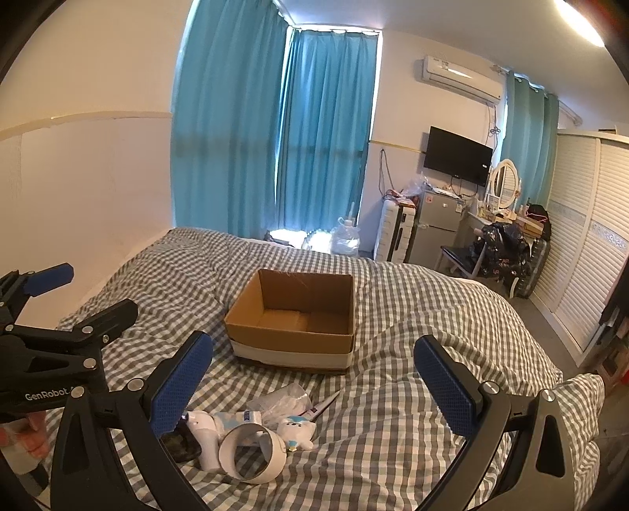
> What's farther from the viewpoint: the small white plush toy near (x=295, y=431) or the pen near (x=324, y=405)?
The pen.
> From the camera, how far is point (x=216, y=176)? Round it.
5 ft.
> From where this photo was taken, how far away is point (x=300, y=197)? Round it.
8 ft.
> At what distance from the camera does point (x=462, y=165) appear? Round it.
6 ft.
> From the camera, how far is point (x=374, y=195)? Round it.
8 ft.
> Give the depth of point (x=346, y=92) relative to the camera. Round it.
7 ft.
